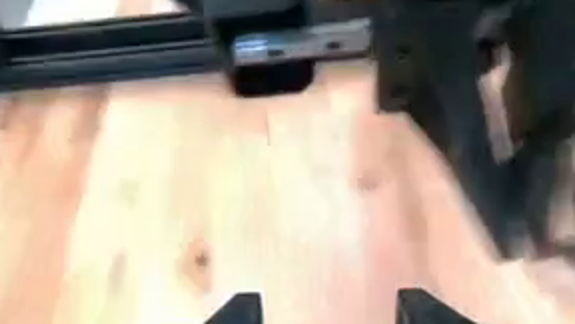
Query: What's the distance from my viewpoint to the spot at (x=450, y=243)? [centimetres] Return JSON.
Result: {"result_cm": 37.1}
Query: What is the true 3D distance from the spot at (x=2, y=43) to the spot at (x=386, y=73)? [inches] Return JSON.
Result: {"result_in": 16.0}
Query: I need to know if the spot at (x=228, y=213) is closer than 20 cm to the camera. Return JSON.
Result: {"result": false}
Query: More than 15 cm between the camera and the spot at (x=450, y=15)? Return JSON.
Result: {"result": true}
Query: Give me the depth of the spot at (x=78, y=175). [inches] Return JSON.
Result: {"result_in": 17.4}
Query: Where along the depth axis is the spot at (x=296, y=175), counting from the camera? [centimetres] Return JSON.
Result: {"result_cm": 42.7}
